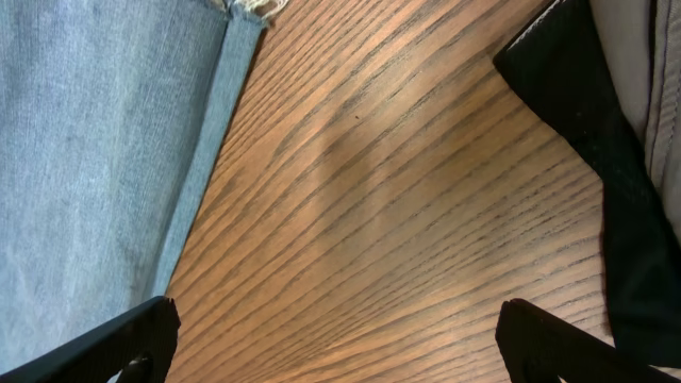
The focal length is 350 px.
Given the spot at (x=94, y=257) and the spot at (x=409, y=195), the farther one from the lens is the spot at (x=94, y=257).
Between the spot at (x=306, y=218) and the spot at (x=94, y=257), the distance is 17.3 centimetres.
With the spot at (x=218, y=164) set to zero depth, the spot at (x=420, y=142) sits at -3.3 centimetres.
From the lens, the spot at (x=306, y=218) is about 19.4 centimetres away.
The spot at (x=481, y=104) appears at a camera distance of 15.4 centimetres.
